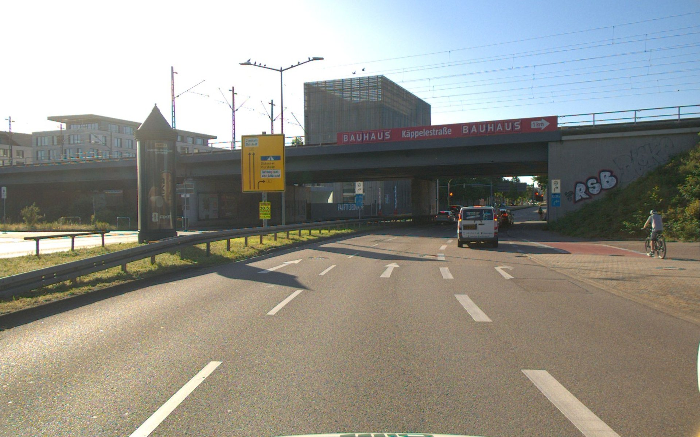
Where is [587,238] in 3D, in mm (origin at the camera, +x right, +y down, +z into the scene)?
(13238, 1290, 33624)

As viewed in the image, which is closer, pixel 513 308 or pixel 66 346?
pixel 66 346

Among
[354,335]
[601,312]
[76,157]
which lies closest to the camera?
[354,335]

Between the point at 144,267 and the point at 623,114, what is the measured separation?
34.5 meters

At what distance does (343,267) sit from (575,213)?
27.7 metres

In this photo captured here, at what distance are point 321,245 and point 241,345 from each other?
21.9 metres

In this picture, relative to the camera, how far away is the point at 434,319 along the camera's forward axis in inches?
364

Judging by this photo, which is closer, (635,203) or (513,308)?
(513,308)

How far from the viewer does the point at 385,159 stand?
5044 cm

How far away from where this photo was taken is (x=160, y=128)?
77.4ft

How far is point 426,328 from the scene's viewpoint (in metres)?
8.40

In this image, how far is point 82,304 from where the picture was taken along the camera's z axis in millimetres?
9681

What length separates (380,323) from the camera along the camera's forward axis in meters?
8.78

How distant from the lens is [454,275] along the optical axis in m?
15.9

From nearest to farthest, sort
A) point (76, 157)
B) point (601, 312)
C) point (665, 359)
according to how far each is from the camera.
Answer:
point (665, 359), point (601, 312), point (76, 157)

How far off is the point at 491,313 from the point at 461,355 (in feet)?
11.1

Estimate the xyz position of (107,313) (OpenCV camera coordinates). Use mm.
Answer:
(-3868, 1460, 9159)

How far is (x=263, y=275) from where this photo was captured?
50.5 ft

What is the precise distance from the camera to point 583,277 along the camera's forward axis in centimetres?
1659

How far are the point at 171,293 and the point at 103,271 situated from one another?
1.66m

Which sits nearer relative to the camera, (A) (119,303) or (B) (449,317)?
(B) (449,317)

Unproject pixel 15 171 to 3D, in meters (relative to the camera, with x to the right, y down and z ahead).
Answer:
(-41.00, -4.98, 71.03)

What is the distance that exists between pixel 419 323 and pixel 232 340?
2905mm
